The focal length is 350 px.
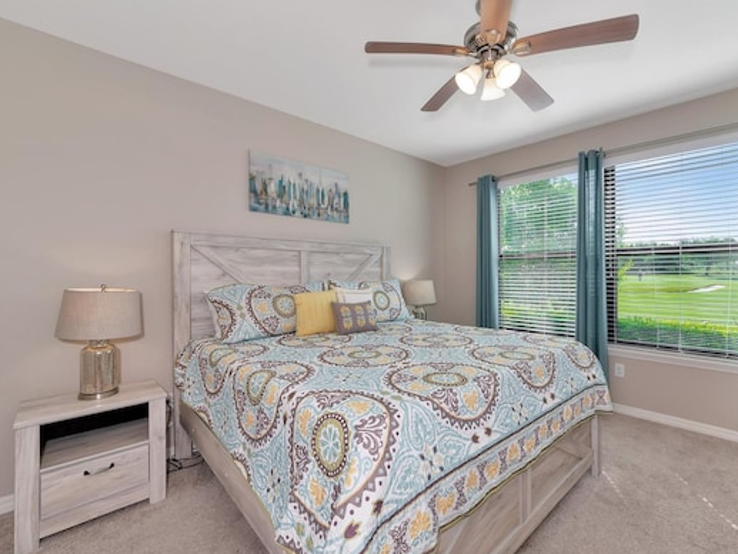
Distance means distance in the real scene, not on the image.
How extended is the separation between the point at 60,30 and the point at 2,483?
252 centimetres

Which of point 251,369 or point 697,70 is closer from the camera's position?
point 251,369

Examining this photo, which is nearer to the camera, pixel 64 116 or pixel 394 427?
pixel 394 427

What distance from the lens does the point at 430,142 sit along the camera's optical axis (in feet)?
12.1

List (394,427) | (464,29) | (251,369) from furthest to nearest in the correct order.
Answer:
(464,29)
(251,369)
(394,427)

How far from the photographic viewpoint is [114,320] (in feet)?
6.35

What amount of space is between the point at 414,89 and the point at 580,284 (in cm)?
226

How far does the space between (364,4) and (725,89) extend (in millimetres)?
2785

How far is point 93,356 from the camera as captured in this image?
2.02 metres

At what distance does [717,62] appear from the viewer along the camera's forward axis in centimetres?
218

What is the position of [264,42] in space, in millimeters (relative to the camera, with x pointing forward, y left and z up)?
(2186, 612, 1407)

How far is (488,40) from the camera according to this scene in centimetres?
153

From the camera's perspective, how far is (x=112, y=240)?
7.73 ft

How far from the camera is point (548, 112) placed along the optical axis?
2929 mm

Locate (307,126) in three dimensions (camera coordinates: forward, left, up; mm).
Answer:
(3221, 530, 1343)

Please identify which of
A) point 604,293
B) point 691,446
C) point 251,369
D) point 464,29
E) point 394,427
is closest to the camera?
point 394,427

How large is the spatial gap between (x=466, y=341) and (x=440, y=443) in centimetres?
103

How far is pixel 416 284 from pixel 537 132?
6.34 ft

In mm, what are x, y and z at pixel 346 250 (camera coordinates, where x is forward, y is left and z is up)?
(3409, 200, 250)

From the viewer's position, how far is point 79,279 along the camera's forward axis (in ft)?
7.39

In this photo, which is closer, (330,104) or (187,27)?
(187,27)

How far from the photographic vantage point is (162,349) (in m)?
2.51

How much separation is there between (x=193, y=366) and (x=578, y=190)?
3.46 m
